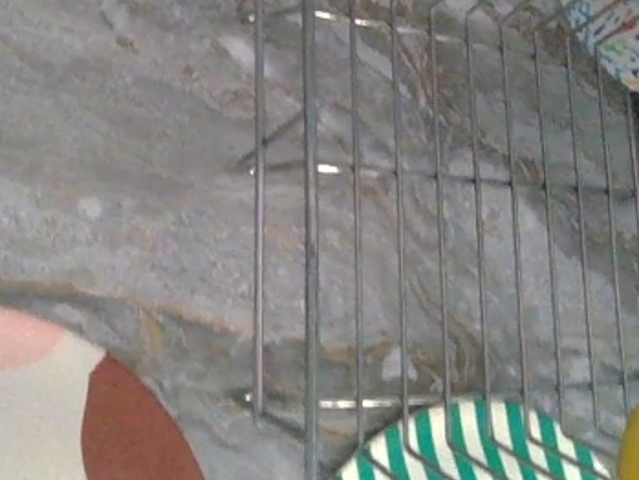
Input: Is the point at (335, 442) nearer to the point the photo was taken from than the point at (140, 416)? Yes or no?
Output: no
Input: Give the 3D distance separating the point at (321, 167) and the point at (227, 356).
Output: 106 millimetres
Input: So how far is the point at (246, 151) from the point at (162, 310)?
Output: 90 millimetres
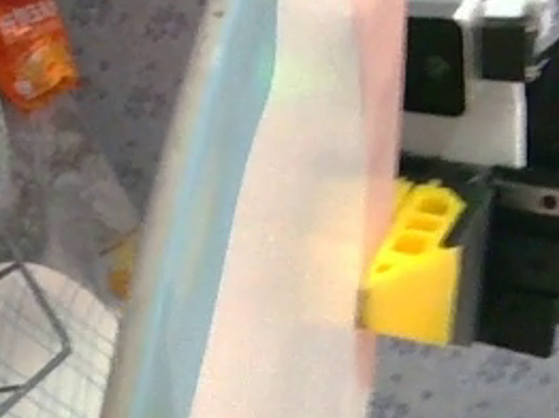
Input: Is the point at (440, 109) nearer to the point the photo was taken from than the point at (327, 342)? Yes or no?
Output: no
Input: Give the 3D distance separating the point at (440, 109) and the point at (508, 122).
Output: 25 millimetres
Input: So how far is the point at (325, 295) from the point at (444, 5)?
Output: 138 millimetres
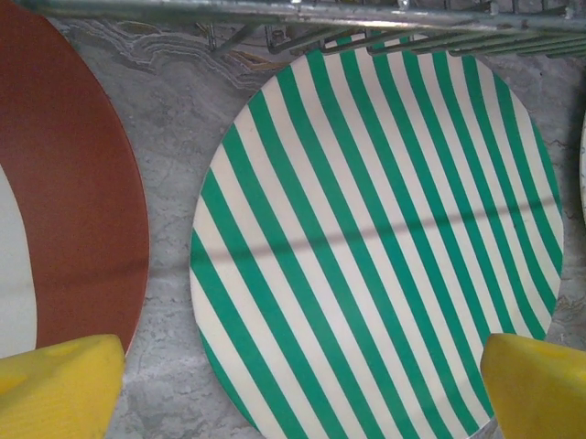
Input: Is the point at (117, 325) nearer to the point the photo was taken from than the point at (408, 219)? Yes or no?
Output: yes
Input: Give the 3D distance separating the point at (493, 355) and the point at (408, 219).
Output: 129 millimetres
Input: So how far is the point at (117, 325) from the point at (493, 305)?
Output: 226 millimetres
